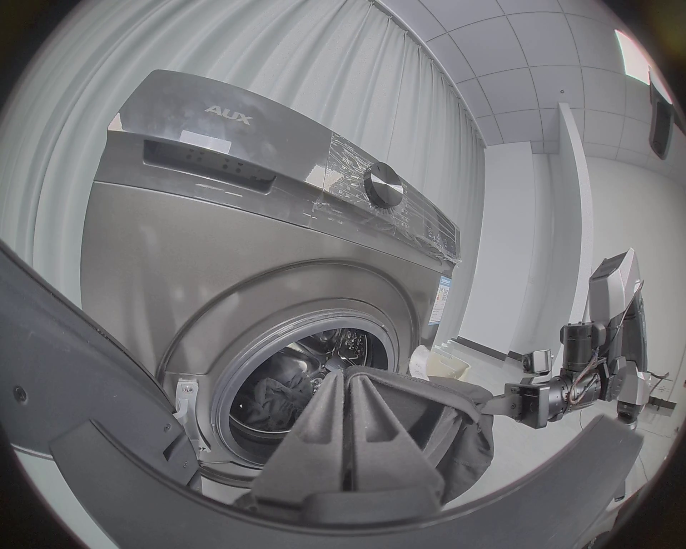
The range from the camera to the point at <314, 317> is 21.9cm.
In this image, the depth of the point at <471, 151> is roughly 158.5cm.
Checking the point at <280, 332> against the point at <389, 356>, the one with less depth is the point at <280, 332>.
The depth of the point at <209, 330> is 15.6cm.
